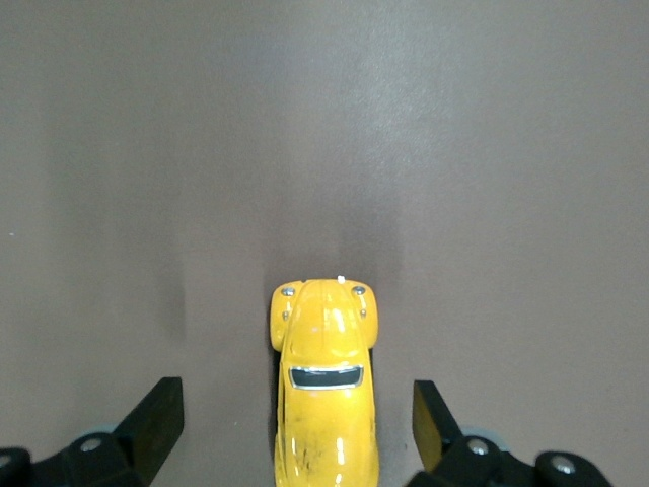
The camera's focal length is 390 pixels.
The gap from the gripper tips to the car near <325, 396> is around 18 millimeters.
